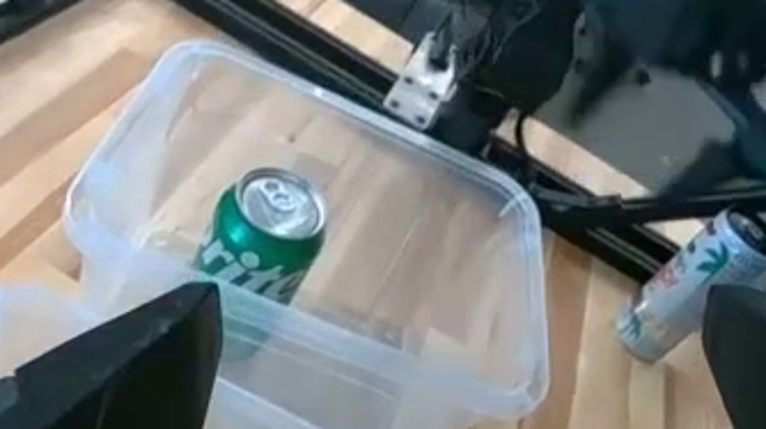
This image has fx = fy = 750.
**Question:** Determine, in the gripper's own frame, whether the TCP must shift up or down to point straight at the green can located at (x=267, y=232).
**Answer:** It's down in the gripper's frame.

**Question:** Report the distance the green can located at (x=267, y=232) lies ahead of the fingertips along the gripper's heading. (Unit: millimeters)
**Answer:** Around 282 mm to go.

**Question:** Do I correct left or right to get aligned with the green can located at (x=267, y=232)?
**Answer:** Left, as far as I can tell.

